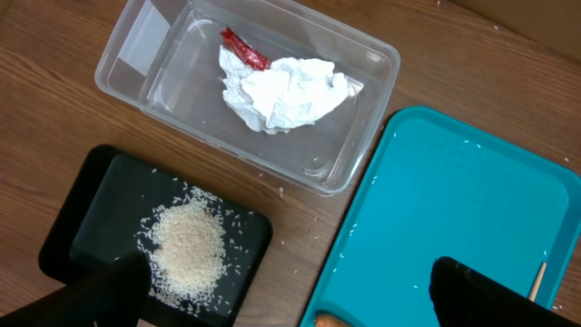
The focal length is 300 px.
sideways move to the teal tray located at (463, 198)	24.8 cm to the right
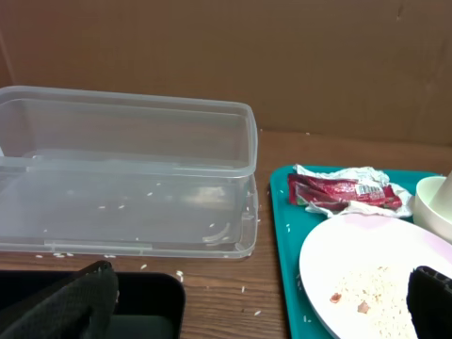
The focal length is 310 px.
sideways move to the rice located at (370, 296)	9.9 cm to the right
